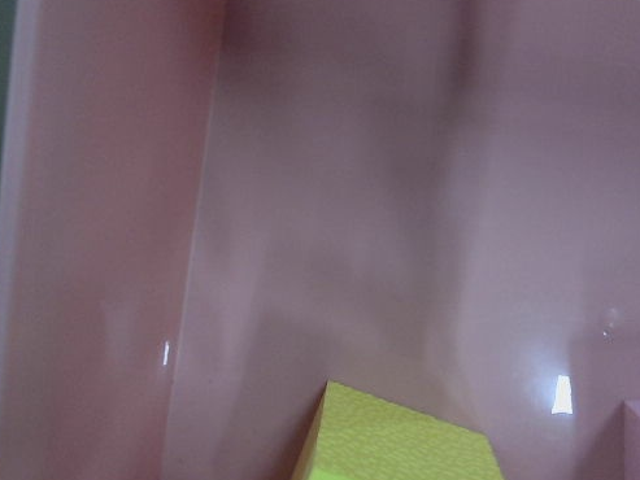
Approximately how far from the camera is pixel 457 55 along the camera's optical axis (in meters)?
0.203

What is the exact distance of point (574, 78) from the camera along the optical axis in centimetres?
20.0

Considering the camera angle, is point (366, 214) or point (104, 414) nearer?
point (104, 414)

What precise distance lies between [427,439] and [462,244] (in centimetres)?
6.7

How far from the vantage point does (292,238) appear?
0.215m

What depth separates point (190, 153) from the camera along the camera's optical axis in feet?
0.665

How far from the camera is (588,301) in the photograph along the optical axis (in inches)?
8.25

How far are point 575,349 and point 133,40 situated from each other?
0.175 metres

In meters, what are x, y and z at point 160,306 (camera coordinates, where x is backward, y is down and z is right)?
(-0.202, 0.022, -0.052)

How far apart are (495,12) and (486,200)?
6.4 cm

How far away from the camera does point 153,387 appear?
21.0cm

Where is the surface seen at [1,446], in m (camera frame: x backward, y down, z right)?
(-0.128, 0.043, -0.065)

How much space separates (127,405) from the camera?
19.0 cm

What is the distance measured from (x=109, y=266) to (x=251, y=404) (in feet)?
0.287

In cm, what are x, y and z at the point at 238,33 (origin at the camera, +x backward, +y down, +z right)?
(-20.8, -7.1, -2.8)

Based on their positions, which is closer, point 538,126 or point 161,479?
point 538,126

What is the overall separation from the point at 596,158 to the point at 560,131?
0.052ft

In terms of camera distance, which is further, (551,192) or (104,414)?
(551,192)

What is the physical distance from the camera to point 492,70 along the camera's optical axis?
202mm

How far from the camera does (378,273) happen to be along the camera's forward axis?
21.4 cm

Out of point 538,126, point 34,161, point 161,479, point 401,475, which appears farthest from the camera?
point 161,479

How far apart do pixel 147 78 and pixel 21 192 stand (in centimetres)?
5.6

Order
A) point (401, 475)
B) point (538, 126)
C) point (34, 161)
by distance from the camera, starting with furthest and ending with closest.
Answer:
1. point (538, 126)
2. point (401, 475)
3. point (34, 161)
